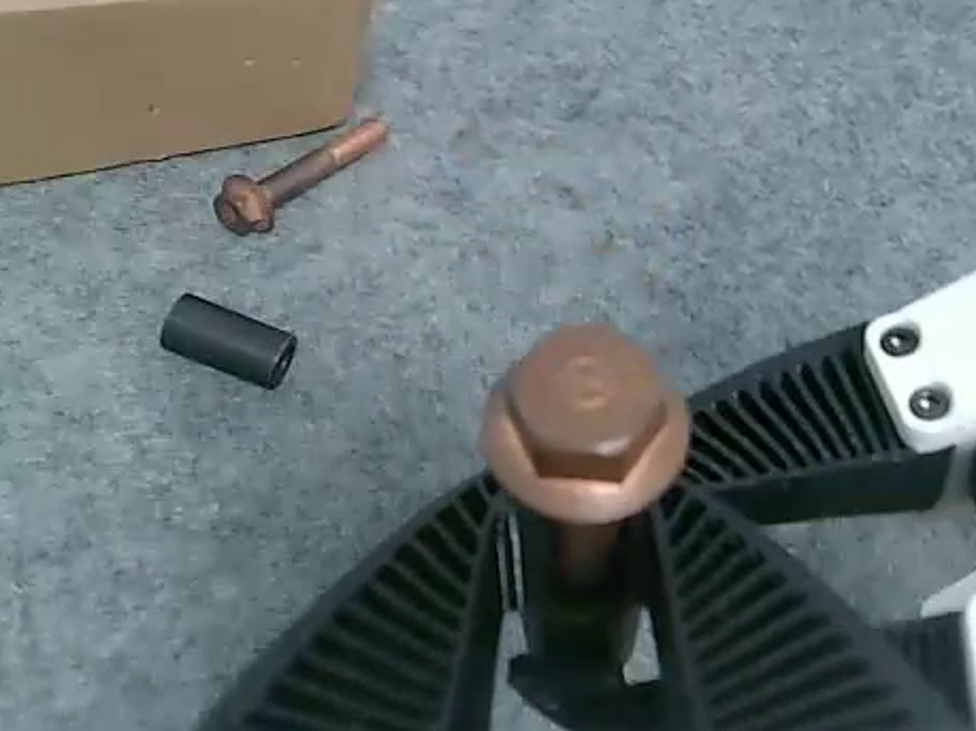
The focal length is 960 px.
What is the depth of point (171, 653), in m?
0.214
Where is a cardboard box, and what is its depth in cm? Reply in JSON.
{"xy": [156, 65], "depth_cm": 25.1}
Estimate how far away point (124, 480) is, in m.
0.224
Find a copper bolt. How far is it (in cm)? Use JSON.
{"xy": [587, 427], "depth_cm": 9.4}
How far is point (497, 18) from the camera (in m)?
0.338
